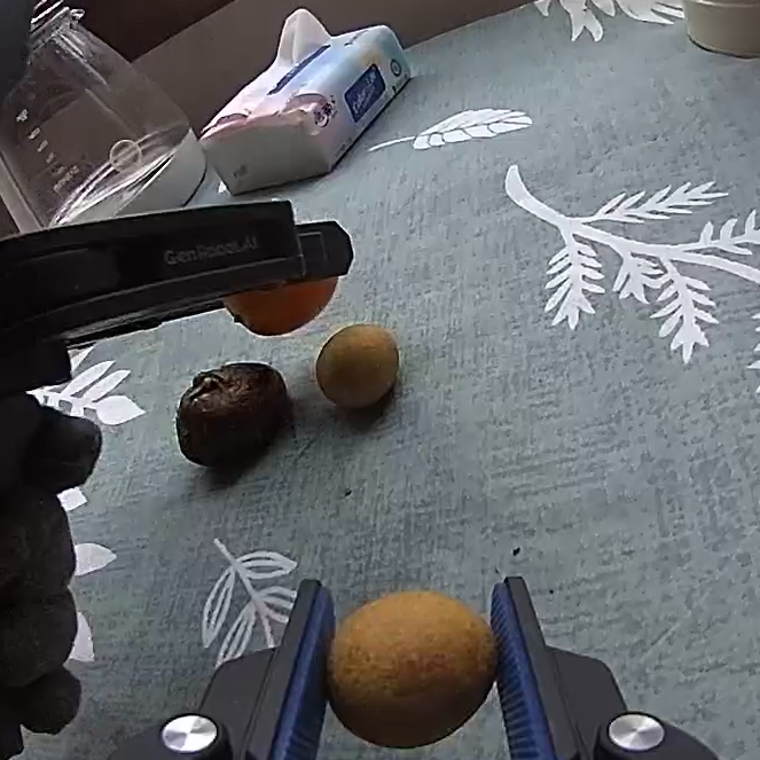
If a detector's box slid from the dark brown wrinkled fruit at x=236, y=405 onto the brownish-yellow fruit at x=415, y=658 by mistake, did it slide left or right?
right
With zero at the image's left edge, would a horizontal ruler reading at the brownish-yellow fruit at x=415, y=658 exceed one at the dark brown wrinkled fruit at x=236, y=405?
yes
Would the brownish-yellow fruit at x=415, y=658 need a longer hook than the tissue pack at x=294, y=120 to pull it in to the camera?
no
In a top-to-bottom list of what's in the photo, would the brownish-yellow fruit at x=415, y=658 be placed ahead of the small yellowish round fruit at x=358, y=363?
no
If rows were numbered upward starting from the bottom edge, which of the tissue pack at x=294, y=120 or the brownish-yellow fruit at x=415, y=658 would be in a lower-numbered row?
the brownish-yellow fruit
